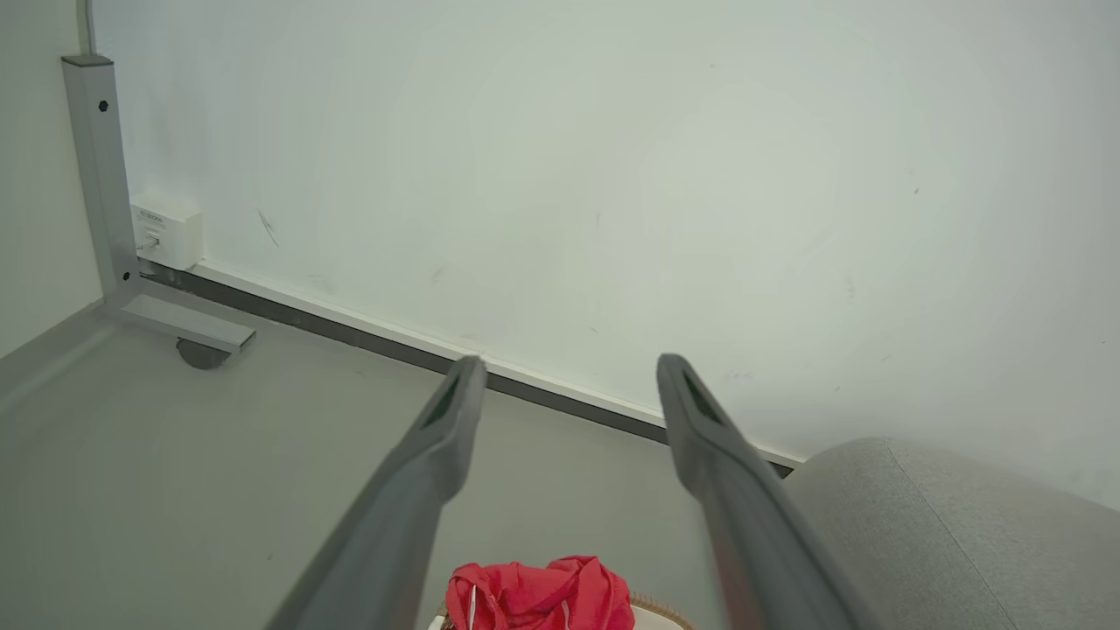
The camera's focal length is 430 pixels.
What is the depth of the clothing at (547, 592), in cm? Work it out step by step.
Real size ≈ 17.9 cm
Endpoints: (446, 592), (629, 592)
Size in pixels = 629 - 446 = 183 px
Depth = focal length × real size / size in pixels = 430 × 17.9 / 183 = 42.1 cm
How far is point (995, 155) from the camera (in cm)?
56.2
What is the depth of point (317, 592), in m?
0.054
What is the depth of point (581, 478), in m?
0.735
